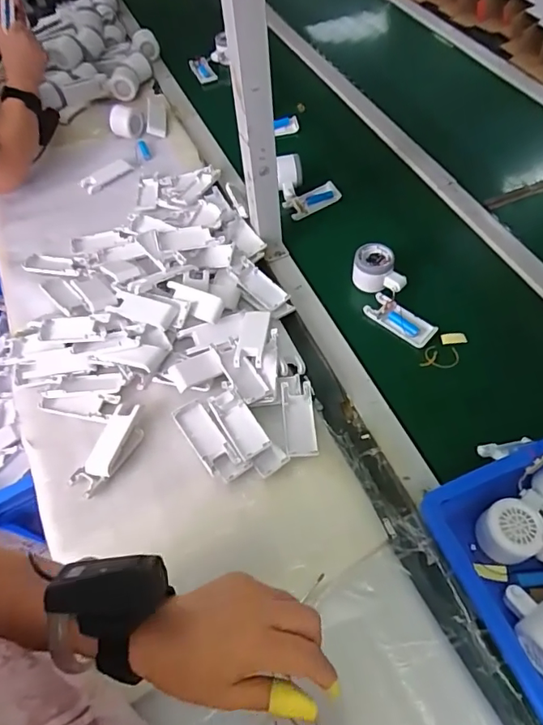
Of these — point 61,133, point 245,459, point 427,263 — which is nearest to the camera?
point 245,459

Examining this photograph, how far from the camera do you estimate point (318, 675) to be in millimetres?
308

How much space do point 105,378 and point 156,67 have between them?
0.85 metres

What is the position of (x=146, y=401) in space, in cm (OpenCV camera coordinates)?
(-16.8, 5.2, 65.2)

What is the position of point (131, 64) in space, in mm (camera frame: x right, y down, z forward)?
(-308, -655, 1066)

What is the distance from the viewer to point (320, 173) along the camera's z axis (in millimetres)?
890

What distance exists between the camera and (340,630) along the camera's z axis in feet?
1.61

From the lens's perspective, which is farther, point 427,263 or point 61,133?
point 61,133

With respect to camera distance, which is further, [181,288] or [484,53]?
[484,53]

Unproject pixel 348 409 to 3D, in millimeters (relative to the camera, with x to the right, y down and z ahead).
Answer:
(100, 60, 626)

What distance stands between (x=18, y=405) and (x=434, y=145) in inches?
42.14

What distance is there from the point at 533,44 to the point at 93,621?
1372 millimetres

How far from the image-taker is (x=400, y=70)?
1247 mm

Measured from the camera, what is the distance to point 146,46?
1123mm

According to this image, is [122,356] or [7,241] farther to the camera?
[7,241]

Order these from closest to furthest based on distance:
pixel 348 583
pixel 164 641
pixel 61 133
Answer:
pixel 164 641, pixel 348 583, pixel 61 133

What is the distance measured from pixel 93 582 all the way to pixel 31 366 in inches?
18.00

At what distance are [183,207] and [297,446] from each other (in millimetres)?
477

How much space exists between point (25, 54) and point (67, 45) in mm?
190

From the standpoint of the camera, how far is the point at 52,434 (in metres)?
0.63

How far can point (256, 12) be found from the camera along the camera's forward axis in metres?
0.53

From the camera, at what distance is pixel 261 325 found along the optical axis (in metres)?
0.68

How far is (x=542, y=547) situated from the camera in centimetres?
48.1
